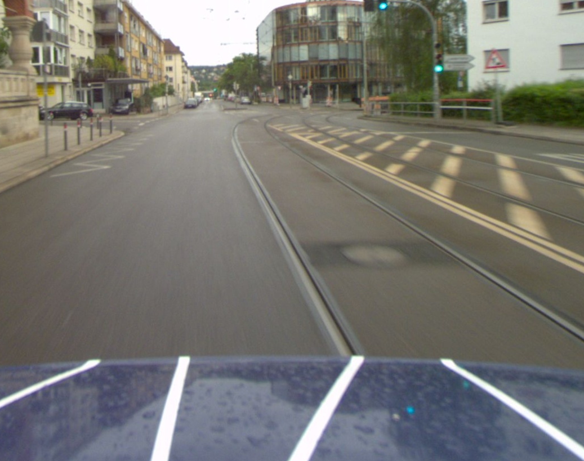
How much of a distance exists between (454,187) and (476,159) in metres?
4.21

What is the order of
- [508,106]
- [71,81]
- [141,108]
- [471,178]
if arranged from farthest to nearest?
1. [141,108]
2. [71,81]
3. [508,106]
4. [471,178]

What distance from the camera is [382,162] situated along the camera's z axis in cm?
1275

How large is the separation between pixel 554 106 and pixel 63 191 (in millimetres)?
18077

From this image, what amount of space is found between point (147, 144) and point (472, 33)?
21.4 m

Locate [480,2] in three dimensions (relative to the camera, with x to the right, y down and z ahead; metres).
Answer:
(10.36, -12.79, 29.34)

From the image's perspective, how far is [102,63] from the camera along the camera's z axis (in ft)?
142

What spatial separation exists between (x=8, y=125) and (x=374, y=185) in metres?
11.9

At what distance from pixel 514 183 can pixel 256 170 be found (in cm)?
483

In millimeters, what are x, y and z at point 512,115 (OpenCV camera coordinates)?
(8800, -4911, 22923)

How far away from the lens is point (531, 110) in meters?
21.7

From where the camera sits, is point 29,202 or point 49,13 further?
point 49,13

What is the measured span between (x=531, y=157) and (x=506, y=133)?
21.6 ft

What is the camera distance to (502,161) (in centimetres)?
1311

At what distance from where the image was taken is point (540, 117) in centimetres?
2154

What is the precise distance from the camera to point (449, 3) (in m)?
38.4

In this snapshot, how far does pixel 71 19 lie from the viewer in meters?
39.8

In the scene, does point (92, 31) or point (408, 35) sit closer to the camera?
point (408, 35)

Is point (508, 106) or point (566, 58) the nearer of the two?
point (508, 106)

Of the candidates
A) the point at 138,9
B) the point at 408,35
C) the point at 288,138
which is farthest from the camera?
the point at 138,9

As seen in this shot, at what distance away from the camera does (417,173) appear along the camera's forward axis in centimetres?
1138

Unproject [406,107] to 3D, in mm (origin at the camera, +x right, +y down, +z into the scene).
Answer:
(7002, -7875, 33758)

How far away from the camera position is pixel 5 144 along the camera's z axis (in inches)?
576
